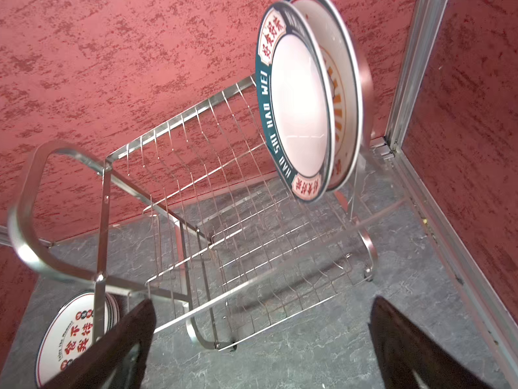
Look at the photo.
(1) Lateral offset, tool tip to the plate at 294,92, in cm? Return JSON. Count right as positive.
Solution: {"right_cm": 3.8}
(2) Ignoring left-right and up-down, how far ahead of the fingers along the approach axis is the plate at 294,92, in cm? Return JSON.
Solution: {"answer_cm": 20.4}
